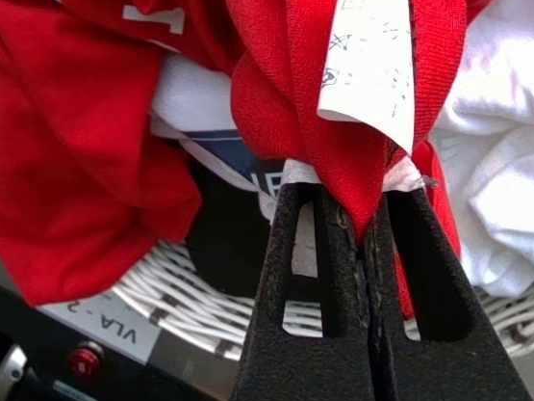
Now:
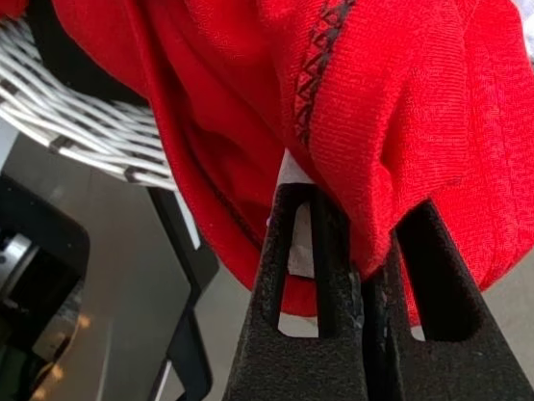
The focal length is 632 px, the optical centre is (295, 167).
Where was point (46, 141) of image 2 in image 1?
[211, 347]
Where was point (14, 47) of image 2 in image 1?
[168, 261]
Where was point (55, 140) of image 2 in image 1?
[219, 345]
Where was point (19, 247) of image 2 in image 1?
out of view
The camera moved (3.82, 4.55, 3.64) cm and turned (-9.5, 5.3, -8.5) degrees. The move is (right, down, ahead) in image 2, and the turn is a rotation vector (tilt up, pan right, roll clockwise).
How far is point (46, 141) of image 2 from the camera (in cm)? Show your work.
Same point in image 1: (211, 347)
Lens distortion: small
Without the rotation = (211, 347) rotated by (9.5, -5.3, 8.5) degrees = (136, 222)
Parallax in x = 136 - 46 = 90 px
Pixels from centre = 136 - 295 = -159 px
Depth = (focal length * move right - pixels from centre * move ahead) / parallax = (632 * 3.82 - (-159) * 3.64) / 90 = (2414.24 - (-578.76)) / 90 = 2993 / 90 = 33.3 cm
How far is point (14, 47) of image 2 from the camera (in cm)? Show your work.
Same point in image 1: (168, 261)
Lens distortion: small
Without the rotation = (168, 261) rotated by (9.5, -5.3, 8.5) degrees = (102, 132)
Parallax in x = 102 - 14 = 88 px
Pixels from centre = 102 - 295 = -193 px
Depth = (focal length * move right - pixels from centre * move ahead) / parallax = (632 * 3.82 - (-193) * 3.64) / 88 = (2414.24 - (-702.52)) / 88 = 3116.76 / 88 = 35.4 cm
